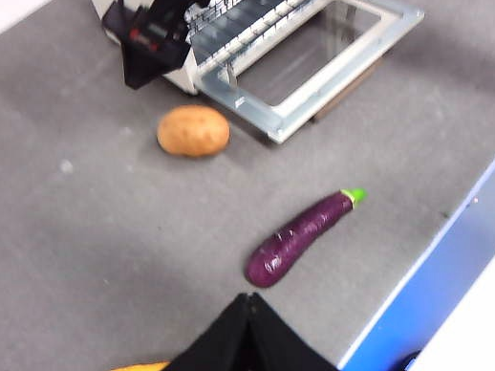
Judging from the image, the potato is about 90 mm long.
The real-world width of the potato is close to 63 mm.
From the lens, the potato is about 531 mm away.
